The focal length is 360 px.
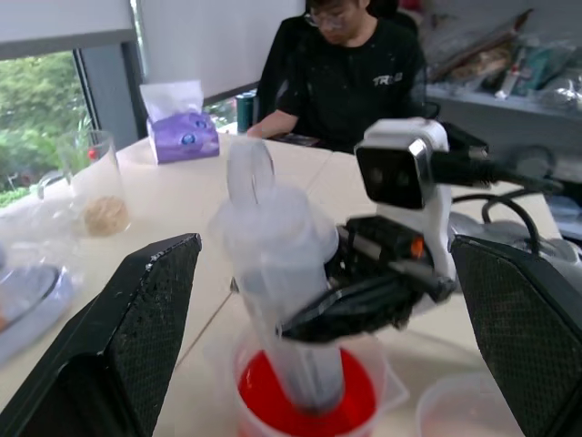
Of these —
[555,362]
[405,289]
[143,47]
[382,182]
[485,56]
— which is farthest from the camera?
[485,56]

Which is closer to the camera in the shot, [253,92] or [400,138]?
[400,138]

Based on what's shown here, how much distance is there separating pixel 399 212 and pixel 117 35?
0.88 metres

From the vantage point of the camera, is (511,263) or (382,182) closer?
(511,263)

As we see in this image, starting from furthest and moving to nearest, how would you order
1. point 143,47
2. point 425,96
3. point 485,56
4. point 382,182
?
point 485,56 > point 425,96 > point 143,47 > point 382,182

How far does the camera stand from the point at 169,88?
2.009ft

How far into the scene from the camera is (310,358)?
6.74 inches

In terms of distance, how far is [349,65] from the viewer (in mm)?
1033

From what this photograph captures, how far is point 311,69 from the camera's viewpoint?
1.07 meters

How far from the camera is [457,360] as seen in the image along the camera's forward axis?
0.31m

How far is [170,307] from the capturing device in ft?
0.26

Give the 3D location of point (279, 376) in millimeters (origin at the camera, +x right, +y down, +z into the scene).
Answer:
(-7, 84, 192)

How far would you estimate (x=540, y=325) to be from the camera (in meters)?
0.06

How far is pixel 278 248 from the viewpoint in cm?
13.5

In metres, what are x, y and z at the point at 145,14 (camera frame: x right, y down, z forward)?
(-0.355, -0.501, 0.855)

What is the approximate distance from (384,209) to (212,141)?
47.9 centimetres

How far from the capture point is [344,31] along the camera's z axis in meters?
0.98

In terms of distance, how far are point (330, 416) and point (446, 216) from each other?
0.14 meters

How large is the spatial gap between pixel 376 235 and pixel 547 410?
0.427 feet

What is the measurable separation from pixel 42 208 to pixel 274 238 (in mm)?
346

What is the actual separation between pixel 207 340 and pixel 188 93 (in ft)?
1.53

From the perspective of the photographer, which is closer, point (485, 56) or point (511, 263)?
point (511, 263)

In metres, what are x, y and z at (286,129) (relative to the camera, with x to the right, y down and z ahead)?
(-0.016, -0.267, 1.053)
